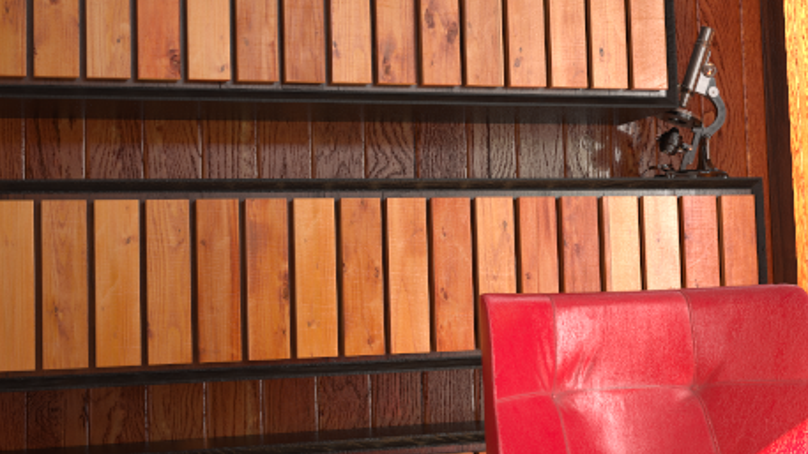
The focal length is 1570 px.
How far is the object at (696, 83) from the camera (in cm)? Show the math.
Opposite edges: (701, 27), (691, 175)
Physical size ≈ 33.5 cm
Size in pixels = √((701 - 691)² + (175 - 27)²) = 148 px
Depth = focal length × physical size / size in pixels = 1570 × 33.5 / 148 = 355.4 cm
